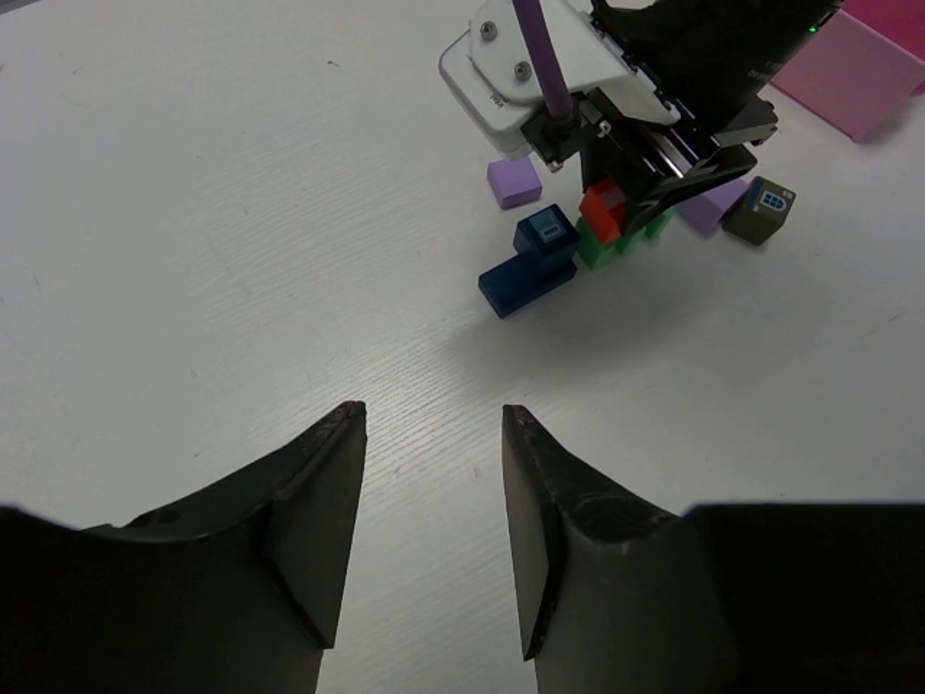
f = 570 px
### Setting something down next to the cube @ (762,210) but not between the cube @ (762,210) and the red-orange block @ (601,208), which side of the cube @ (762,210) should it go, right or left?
right

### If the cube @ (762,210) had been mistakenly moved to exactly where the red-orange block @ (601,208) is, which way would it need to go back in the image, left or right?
right

